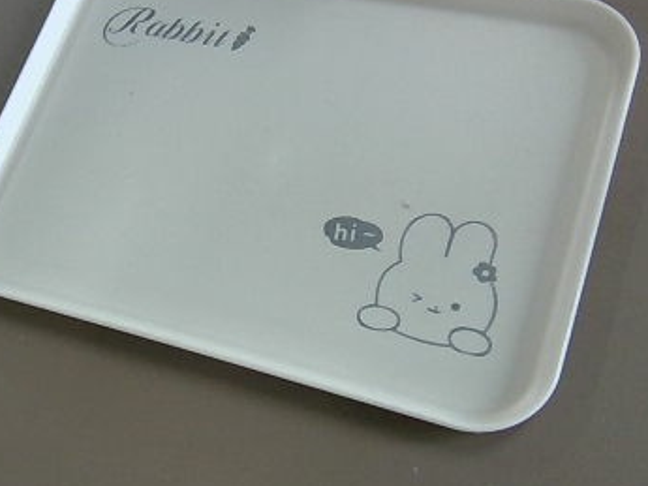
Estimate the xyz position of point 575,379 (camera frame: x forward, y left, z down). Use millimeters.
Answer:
(381, -106, 59)

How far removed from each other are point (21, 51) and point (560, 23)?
0.956 ft

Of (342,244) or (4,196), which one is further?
(4,196)

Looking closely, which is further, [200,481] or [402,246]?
[402,246]

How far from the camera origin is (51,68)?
18.92 inches

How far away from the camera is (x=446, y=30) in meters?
0.459

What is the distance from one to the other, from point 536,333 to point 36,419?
23.3 cm

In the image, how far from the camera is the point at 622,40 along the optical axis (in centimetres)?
43.4

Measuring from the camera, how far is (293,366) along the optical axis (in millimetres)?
394

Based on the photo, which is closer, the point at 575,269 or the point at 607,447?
the point at 607,447

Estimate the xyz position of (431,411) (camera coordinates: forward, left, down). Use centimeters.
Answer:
(37.5, -4.5, 7.2)

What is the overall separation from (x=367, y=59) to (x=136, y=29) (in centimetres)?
13.2

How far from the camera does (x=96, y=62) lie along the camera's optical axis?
481 millimetres

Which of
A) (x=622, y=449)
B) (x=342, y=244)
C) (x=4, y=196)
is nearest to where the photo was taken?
(x=622, y=449)

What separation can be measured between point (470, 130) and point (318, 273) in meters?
0.102

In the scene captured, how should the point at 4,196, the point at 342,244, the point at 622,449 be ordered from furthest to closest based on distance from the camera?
1. the point at 4,196
2. the point at 342,244
3. the point at 622,449

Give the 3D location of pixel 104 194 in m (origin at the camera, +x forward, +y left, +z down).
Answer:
(0.445, 0.114, -0.026)

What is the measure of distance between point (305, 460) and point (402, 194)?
13.5cm

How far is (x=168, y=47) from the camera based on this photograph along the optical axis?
0.478 meters

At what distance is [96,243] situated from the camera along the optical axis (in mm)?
435

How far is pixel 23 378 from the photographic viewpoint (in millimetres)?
410

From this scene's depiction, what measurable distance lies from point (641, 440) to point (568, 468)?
0.031 metres

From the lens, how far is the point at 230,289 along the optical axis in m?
0.415
